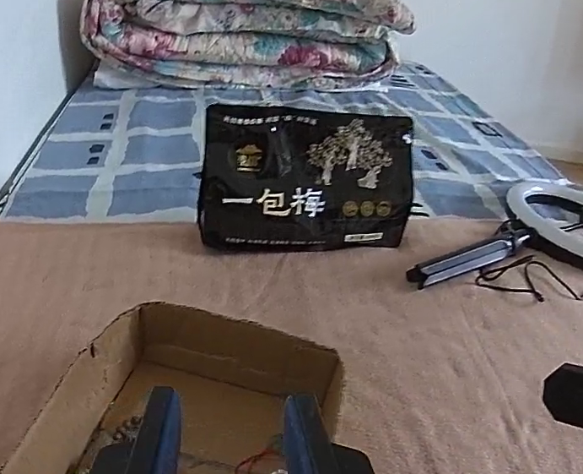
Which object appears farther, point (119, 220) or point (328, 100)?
point (328, 100)

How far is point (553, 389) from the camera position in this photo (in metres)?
0.142

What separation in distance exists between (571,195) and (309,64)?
63.7cm

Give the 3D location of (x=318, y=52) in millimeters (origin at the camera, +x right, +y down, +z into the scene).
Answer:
(69, -421, 1142)

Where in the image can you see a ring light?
[576, 229]

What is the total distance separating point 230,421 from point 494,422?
0.727 feet

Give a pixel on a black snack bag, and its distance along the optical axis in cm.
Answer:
[306,183], 55.5 cm

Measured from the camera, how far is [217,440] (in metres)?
0.350

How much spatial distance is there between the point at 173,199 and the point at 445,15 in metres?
1.362

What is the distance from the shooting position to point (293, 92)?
114.9cm

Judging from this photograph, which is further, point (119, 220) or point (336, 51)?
point (336, 51)

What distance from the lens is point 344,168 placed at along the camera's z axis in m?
0.564

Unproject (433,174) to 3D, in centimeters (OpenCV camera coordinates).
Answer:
(23.8, -10.5, 84.6)

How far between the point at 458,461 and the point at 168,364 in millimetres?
245

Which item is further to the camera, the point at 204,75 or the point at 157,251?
the point at 204,75

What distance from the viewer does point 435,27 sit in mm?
1627

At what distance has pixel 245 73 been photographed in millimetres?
1127

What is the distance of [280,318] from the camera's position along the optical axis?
0.481 metres

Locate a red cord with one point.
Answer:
(261, 465)

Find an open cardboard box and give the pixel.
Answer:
(238, 330)

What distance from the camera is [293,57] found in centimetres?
112.8

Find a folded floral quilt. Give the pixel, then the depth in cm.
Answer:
[245, 19], 106.9 cm
